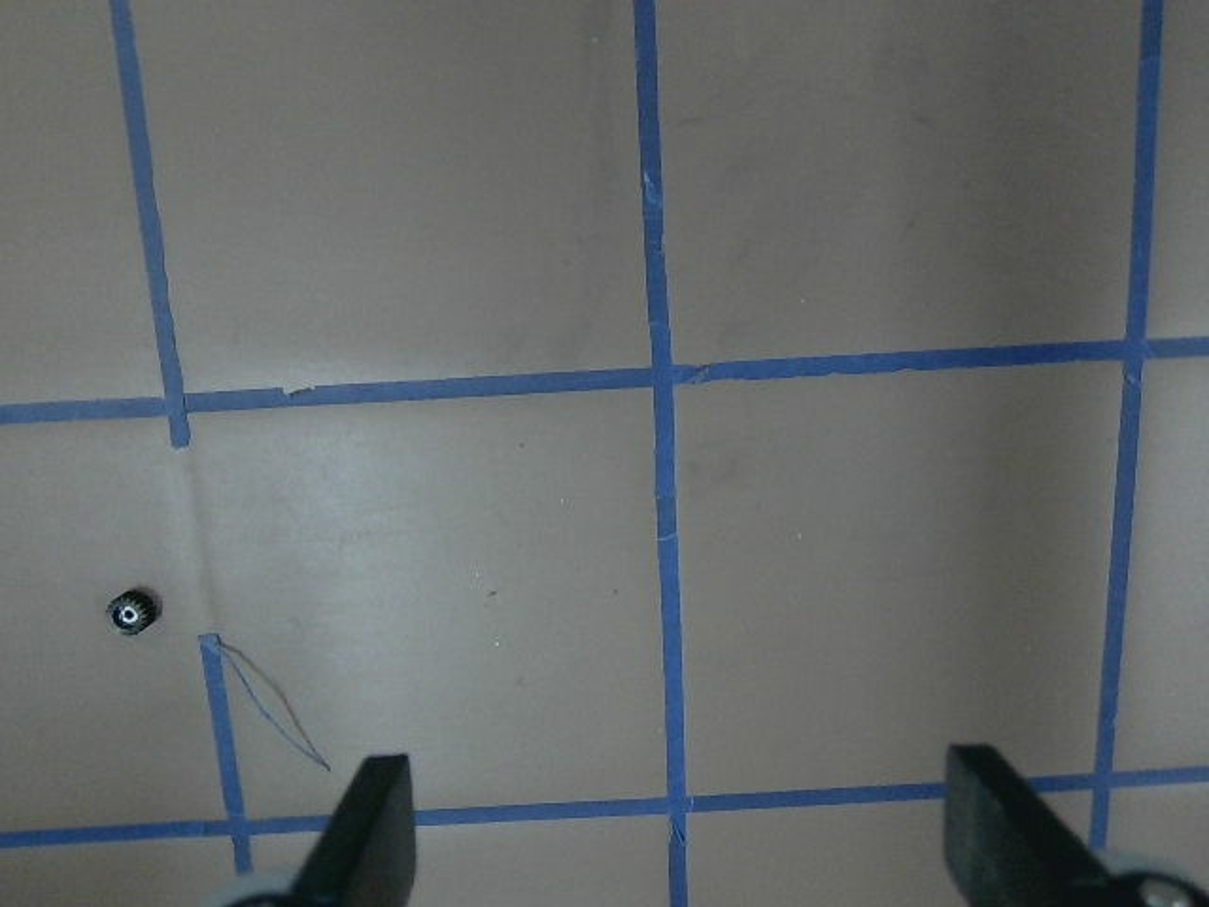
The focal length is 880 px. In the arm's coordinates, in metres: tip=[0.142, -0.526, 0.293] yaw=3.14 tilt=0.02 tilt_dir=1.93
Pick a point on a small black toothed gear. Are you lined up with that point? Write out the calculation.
Small black toothed gear: at (133, 613)
Spot straight below the gripper: (629, 491)
Error right in the image: about -0.261 m
Error up in the image: about -0.058 m
Image right, in the arm's axes = (cos(yaw), sin(yaw)) = (cos(3.14), sin(3.14)) = (-1.000, 0.002)
Image up, in the arm's axes = (-sin(yaw), cos(yaw)) = (-0.002, -1.000)
Move = error right * image right + error up * image up = -0.261 * (-1.000, 0.002) + (-0.058) * (-0.002, -1.000) = (0.261, 0.057) m
Target = tip + move = (0.142, -0.526) + (0.261, 0.057) = (0.403, -0.469) m
Length of the move = sqrt(0.261^2 + 0.057^2) = 0.267 m
Lined up (within 0.02 m)? 0.267 >= 0.02, so no
